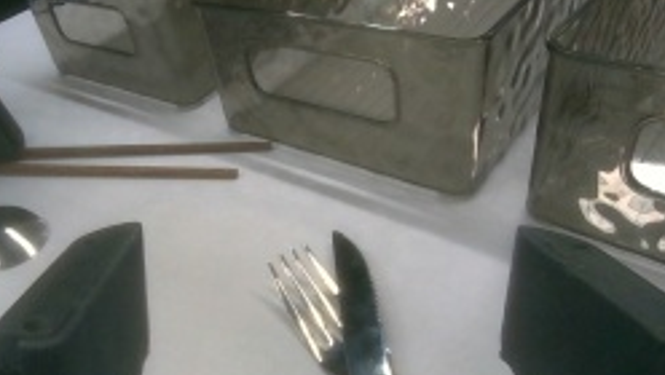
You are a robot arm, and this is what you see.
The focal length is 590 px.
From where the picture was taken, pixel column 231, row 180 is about 12 inches away.
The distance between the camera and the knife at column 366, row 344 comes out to 8 inches.
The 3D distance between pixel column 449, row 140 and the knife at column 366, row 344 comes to 4 inches.
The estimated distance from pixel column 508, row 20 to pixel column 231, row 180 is 6 inches.
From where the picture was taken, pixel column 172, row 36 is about 13 inches away.
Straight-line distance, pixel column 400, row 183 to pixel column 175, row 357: 5 inches.
